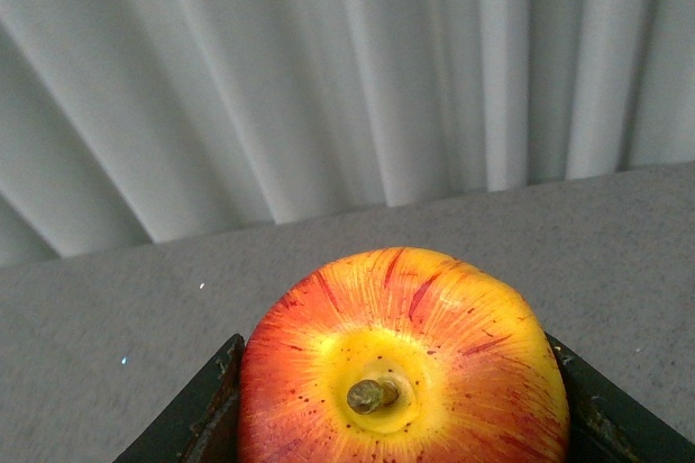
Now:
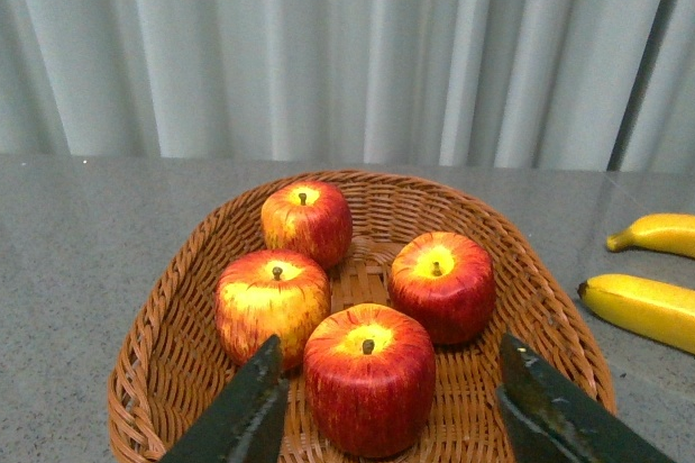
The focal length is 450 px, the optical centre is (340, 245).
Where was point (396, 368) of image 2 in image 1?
out of view
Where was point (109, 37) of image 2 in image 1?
[49, 128]
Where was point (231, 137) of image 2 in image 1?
[225, 200]
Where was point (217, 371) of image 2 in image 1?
out of view
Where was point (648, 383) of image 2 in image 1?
out of view
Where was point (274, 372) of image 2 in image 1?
on the gripper
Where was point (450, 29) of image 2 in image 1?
[473, 14]
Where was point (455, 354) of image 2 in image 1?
out of view
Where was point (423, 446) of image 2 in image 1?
out of view
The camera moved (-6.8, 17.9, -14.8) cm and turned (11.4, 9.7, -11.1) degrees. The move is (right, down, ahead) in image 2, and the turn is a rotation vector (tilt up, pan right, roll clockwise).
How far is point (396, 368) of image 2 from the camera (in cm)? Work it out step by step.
In image 1: out of view, so can't triangulate
Depth by eye: about 20.0 cm
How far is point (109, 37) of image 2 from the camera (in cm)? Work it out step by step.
In image 1: (49, 128)
Lens distortion: small
With the camera's turn undone = (49, 128) rotated by (-11.4, -9.7, 11.1) degrees = (-32, 146)
Parallax in x = -32 - 109 = -141 px
Pixels from centre = -32 - 340 = -372 px
Depth = (focal length * move right - pixels from centre * move ahead) / parallax = (450 * (-6.8) - (-372) * (-14.8)) / (-141) = (-3060 - 5505.6) / (-141) = -8565.6 / (-141) = 60.7 cm
